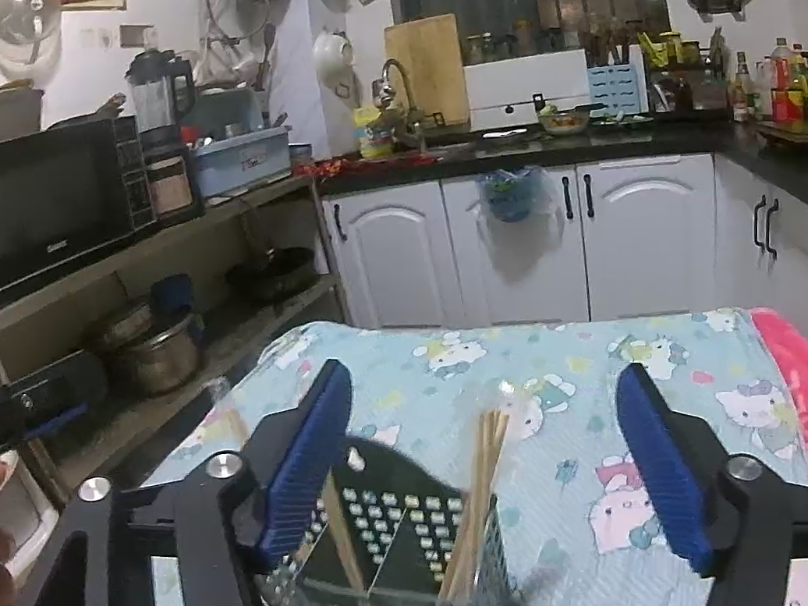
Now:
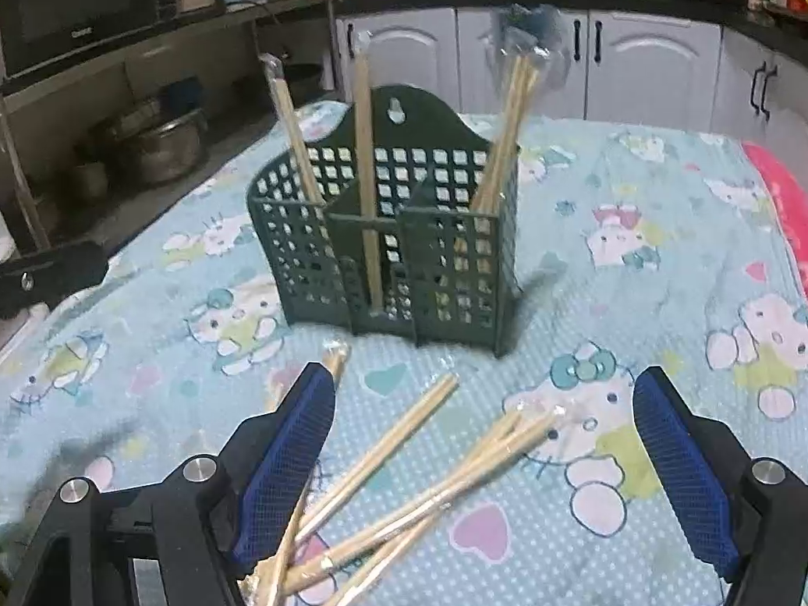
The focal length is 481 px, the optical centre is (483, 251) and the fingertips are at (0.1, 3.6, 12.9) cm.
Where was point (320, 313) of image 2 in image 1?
out of view
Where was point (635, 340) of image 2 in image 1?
out of view
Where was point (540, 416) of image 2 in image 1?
out of view
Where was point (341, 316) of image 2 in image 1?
out of view
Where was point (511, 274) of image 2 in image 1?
[508, 581]
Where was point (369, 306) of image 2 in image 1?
out of view
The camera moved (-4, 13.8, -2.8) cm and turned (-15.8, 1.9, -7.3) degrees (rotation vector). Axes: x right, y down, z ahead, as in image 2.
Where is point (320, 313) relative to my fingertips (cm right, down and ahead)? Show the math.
Same point in image 1: out of view, so can't triangulate
Depth by eye ≈ 34.5 cm
Right of the camera ≈ -12.3 cm
Down from the camera ≈ 4.7 cm
From the fingertips = (right, down, depth) − fingertips = (-12.3, 4.7, 34.5) − (0.1, 3.6, 12.9) = (-12.4, 1.1, 21.6) cm
Between the fingers? no
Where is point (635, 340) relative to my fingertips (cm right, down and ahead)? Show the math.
Same point in image 1: out of view, so can't triangulate
Depth by eye ≈ 32.2 cm
Right of the camera ≈ 10.7 cm
Down from the camera ≈ 6.3 cm
From the fingertips = (right, down, depth) − fingertips = (10.7, 6.3, 32.2) − (0.1, 3.6, 12.9) = (10.6, 2.7, 19.3) cm
Between the fingers? no
